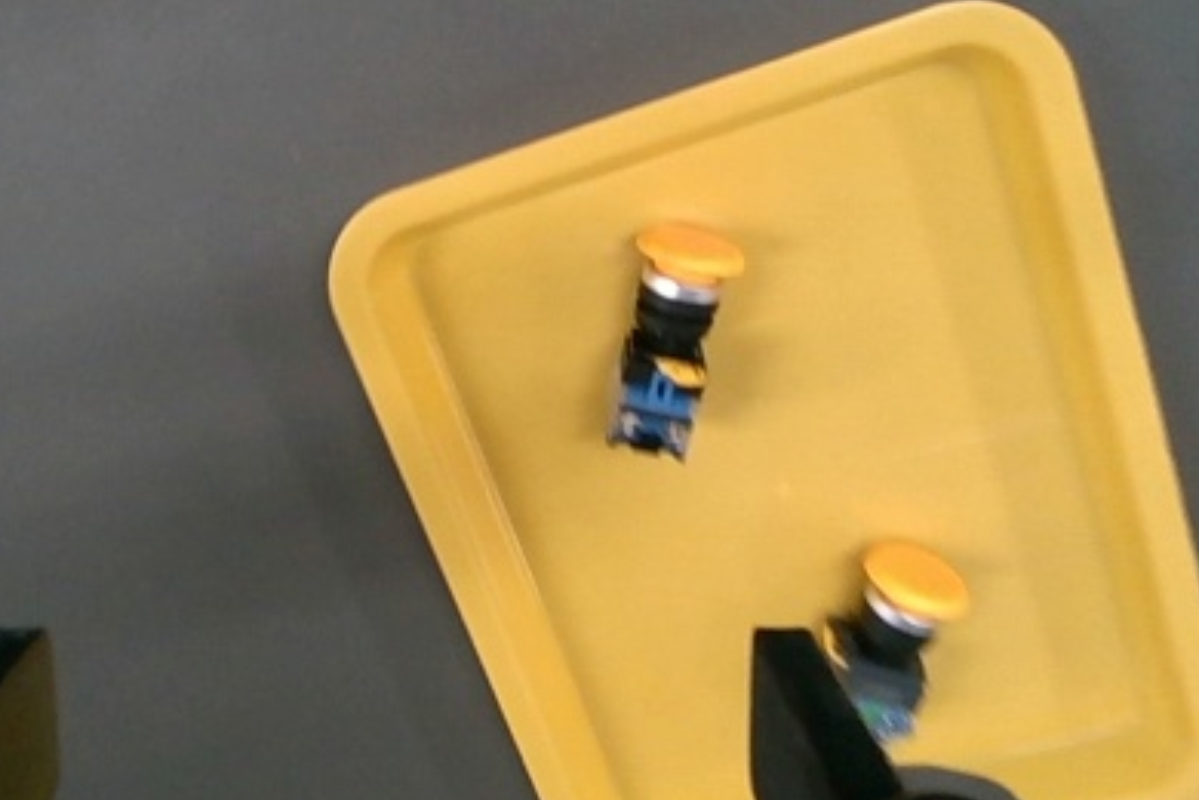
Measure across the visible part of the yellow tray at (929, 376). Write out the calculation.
True span: about 26.3 cm
Edges: (447, 572), (1152, 390)
Span in the image = sqrt((1152 - 447)^2 + (572 - 390)^2) = 728 px
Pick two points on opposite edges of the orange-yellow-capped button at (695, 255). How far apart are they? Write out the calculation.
True span: about 3.7 cm
Edges: (637, 240), (741, 267)
Span in the image = sqrt((741 - 637)^2 + (267 - 240)^2) = 107 px
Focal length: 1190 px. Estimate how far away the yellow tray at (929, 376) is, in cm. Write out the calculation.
Depth = focal length * true span / span in the image = 1190 * 26.3 / 728 = 43.0 cm
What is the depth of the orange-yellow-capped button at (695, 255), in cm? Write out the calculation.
Depth = focal length * true span / span in the image = 1190 * 3.7 / 107 = 41.1 cm
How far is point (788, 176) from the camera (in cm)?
43.4
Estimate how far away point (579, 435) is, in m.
0.47
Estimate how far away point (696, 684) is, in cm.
49.6
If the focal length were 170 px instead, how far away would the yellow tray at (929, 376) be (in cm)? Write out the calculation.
Depth = focal length * true span / span in the image = 170 * 26.3 / 728 = 6.1 cm
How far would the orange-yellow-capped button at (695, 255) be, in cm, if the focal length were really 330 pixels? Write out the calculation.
Depth = focal length * true span / span in the image = 330 * 3.7 / 107 = 11.4 cm
